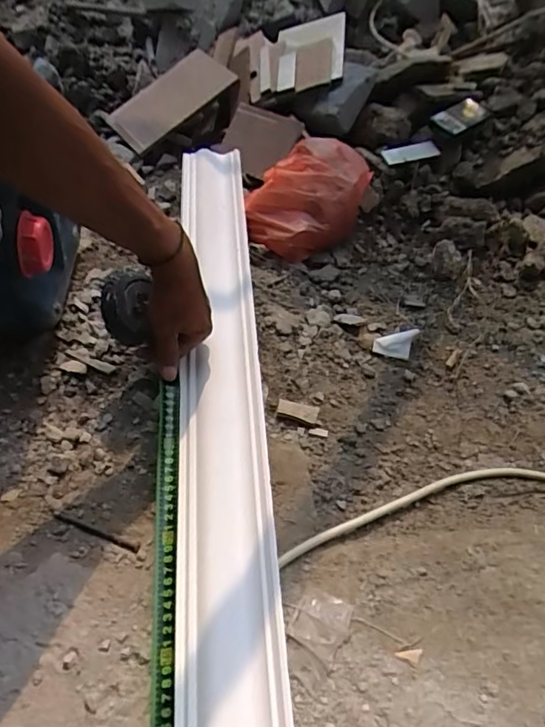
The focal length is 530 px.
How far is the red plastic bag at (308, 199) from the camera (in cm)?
80.5
